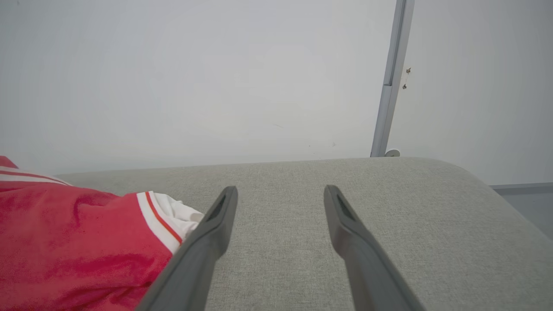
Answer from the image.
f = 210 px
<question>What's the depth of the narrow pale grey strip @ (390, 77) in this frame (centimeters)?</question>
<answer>54.9 centimeters</answer>
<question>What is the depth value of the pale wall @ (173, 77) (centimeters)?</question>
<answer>49.1 centimeters</answer>
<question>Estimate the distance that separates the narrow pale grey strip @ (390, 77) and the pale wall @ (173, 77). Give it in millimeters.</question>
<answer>542 millimeters</answer>
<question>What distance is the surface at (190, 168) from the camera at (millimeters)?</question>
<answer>427 millimeters</answer>
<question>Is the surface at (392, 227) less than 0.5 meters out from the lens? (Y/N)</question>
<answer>Y</answer>
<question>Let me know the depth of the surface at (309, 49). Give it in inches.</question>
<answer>18.3 inches</answer>
